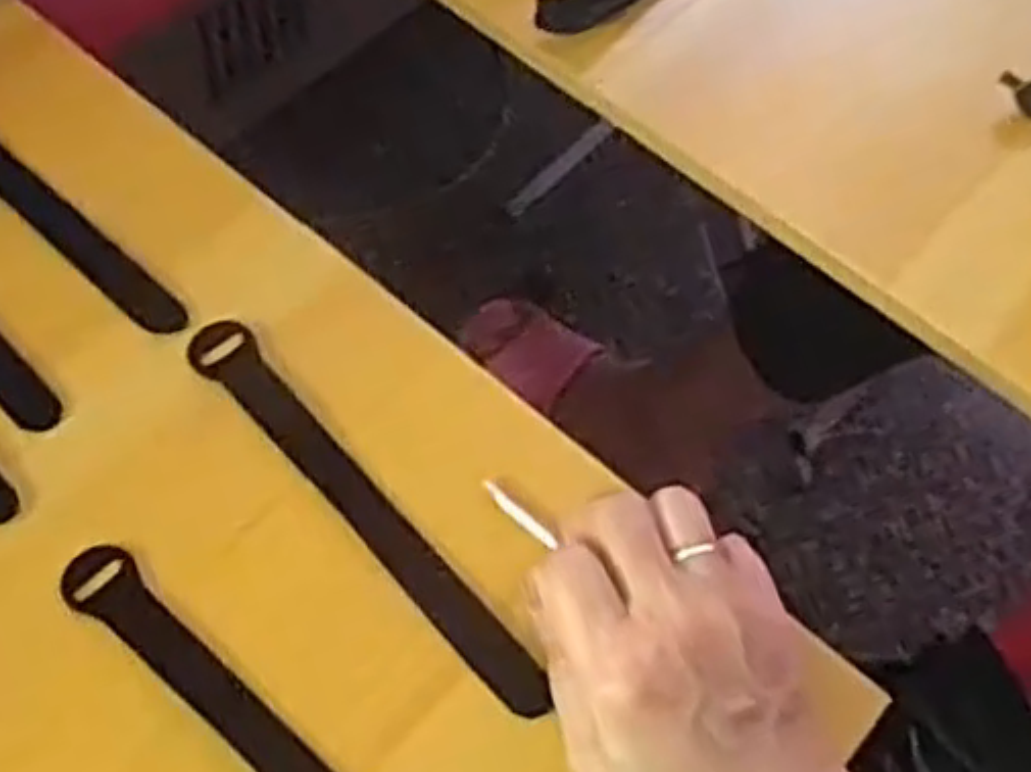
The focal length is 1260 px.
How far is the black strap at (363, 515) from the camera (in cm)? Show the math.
Edges: (203, 329), (551, 710)
True span ≈ 19.4 cm
Span in the image = √((551 - 203)² + (710 - 329)²) = 516 px
Depth = focal length × true span / span in the image = 1260 × 19.4 / 516 = 47.4 cm
